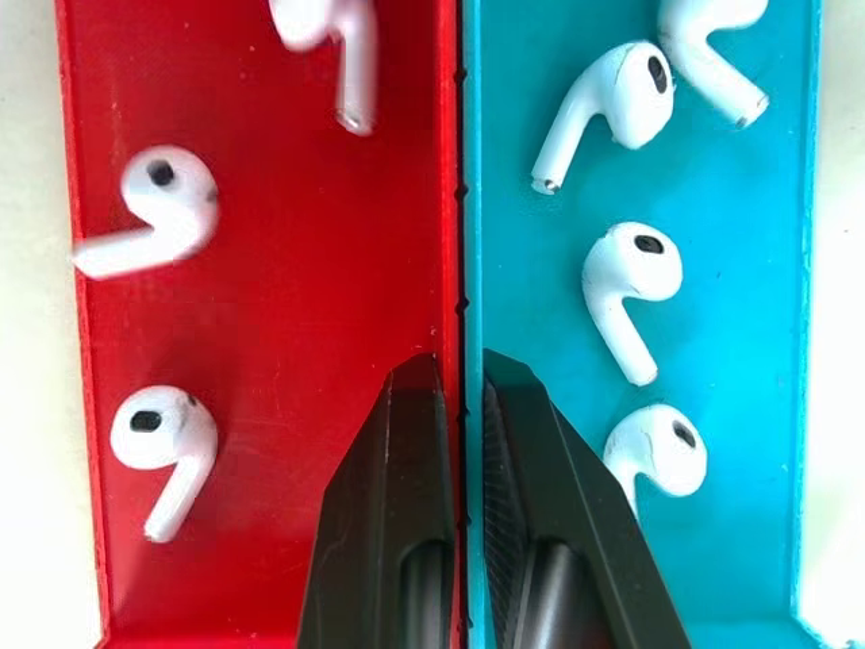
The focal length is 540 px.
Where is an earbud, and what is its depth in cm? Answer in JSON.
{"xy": [164, 426], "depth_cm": 12.0}
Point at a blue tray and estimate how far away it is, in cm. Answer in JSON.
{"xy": [725, 189], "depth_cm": 12.9}
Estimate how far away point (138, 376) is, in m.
0.130
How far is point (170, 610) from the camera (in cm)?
13.3
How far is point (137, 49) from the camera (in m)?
0.122
